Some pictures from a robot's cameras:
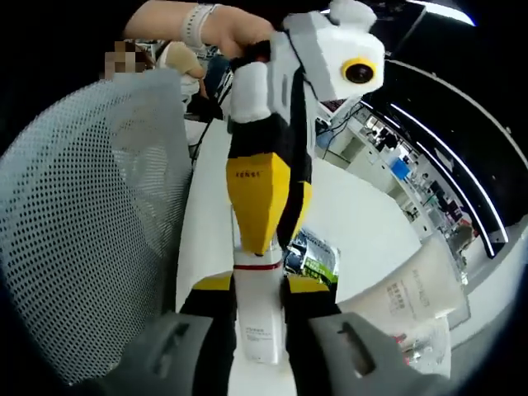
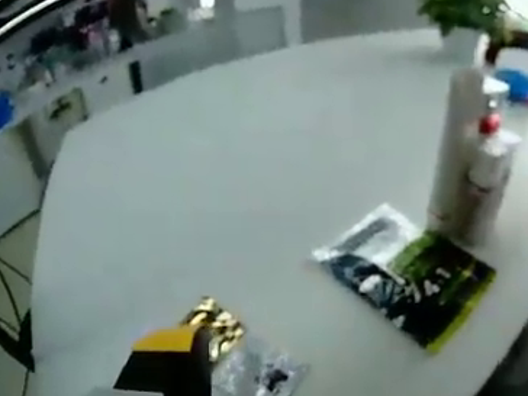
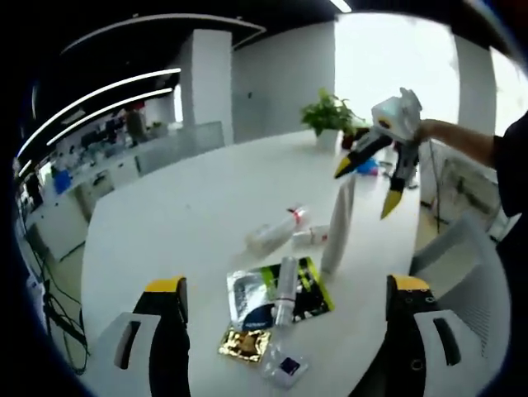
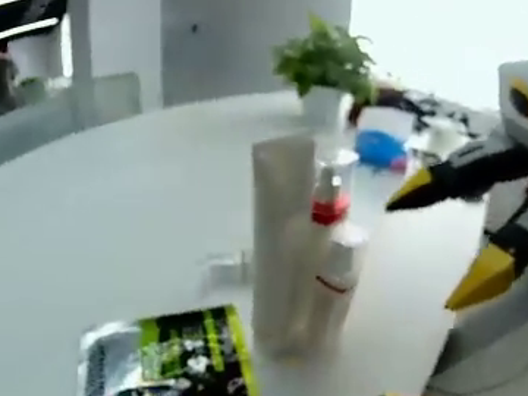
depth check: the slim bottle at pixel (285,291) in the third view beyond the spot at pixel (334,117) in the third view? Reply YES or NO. NO
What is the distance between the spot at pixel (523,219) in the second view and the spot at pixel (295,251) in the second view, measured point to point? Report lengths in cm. 28.5 centimetres
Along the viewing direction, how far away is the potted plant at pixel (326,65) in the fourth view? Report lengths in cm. 91.6 centimetres
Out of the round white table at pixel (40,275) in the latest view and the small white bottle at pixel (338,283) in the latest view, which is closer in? The small white bottle
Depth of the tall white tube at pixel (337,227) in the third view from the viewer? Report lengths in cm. 21.4 centimetres
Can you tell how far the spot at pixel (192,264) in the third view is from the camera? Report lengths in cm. 30.8 centimetres
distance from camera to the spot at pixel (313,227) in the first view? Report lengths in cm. 32.8 centimetres
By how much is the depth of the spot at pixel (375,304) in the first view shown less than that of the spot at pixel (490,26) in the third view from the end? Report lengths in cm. 61.3 centimetres
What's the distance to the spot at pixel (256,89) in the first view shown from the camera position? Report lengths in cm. 6.9 centimetres
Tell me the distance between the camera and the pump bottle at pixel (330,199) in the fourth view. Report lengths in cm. 22.6 centimetres
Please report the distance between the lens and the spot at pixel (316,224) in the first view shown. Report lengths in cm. 33.7 centimetres
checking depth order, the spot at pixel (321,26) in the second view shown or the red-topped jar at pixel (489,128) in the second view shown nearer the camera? The red-topped jar at pixel (489,128) in the second view shown
